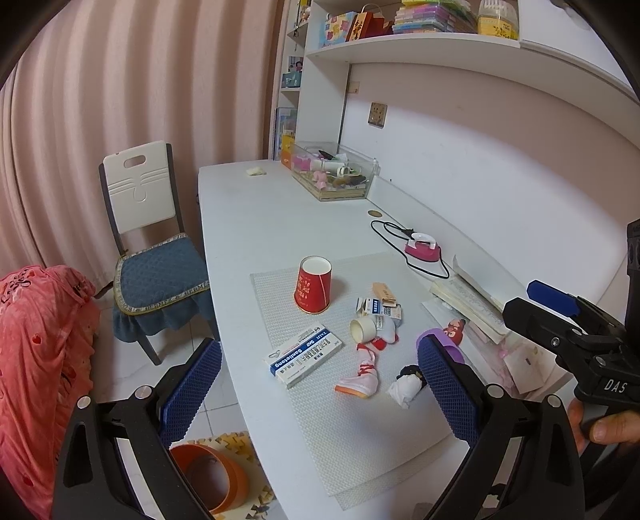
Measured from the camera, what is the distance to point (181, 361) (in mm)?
1016

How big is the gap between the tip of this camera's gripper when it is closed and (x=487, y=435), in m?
0.098

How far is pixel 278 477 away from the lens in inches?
8.64

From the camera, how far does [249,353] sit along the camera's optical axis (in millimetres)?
354

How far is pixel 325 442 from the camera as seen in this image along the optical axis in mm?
262

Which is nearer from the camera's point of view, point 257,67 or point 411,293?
point 411,293

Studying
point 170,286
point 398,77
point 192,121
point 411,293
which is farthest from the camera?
point 192,121

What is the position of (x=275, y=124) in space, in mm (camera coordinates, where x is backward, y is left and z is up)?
(-1041, 208, 748)

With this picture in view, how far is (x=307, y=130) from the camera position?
887 millimetres

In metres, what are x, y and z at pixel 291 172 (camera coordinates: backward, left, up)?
(-0.965, 0.109, 0.432)

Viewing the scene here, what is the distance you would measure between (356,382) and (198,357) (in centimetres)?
26.8

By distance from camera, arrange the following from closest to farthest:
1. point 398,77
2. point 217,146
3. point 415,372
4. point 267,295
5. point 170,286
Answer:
point 415,372
point 267,295
point 398,77
point 170,286
point 217,146

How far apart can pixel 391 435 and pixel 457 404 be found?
27.0 centimetres

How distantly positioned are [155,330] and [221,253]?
1.971ft

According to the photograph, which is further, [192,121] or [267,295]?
[192,121]

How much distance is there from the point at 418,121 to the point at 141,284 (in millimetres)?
1145

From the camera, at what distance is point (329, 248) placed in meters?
0.590

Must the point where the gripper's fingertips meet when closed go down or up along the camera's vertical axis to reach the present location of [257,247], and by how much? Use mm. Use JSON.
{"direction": "up", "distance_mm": 99}

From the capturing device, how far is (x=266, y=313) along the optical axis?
1.367ft

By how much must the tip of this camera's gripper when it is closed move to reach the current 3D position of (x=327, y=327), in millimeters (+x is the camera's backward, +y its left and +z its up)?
(-277, -17, -53)

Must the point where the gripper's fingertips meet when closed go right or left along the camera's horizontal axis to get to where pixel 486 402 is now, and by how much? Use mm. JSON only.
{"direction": "right", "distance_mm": 57}

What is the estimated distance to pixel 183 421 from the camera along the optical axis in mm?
69

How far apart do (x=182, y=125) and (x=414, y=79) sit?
3.460 ft

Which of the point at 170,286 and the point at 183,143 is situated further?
the point at 183,143

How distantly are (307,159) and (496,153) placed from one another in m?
0.644

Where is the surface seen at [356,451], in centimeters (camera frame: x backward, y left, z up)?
(-25.5, -4.9, -22.6)

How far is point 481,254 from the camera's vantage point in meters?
0.506
